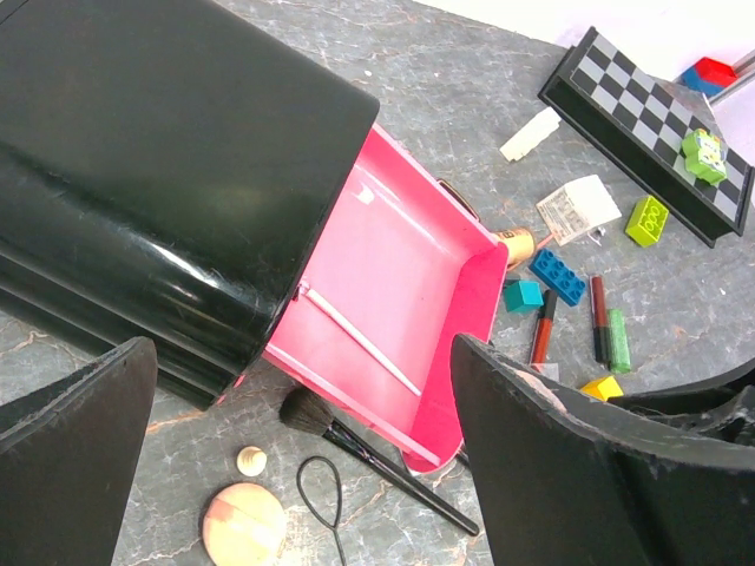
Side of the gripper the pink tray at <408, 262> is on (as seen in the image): right
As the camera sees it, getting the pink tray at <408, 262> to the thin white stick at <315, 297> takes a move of 67 mm left, 23 mm down and 57 mm back.
